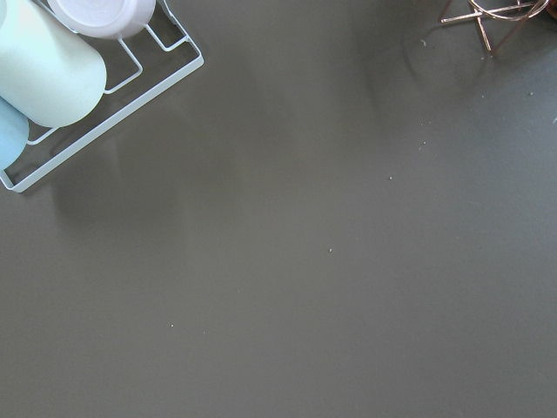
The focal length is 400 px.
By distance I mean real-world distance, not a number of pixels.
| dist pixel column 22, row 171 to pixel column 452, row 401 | 462 millimetres |
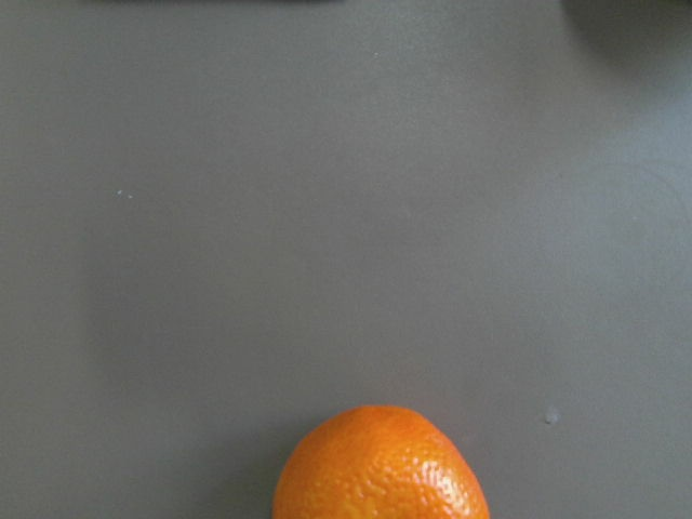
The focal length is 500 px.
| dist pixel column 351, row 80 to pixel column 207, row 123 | 67 millimetres |
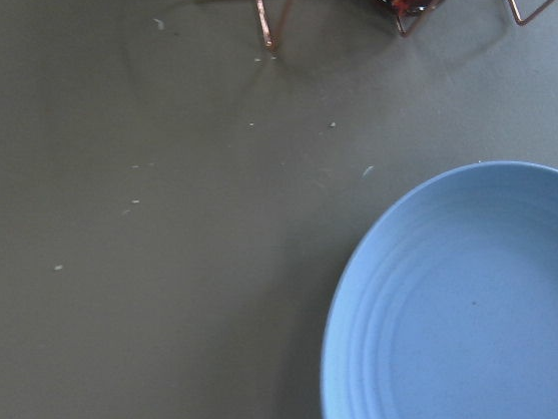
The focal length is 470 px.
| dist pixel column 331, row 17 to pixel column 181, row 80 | 104 millimetres |
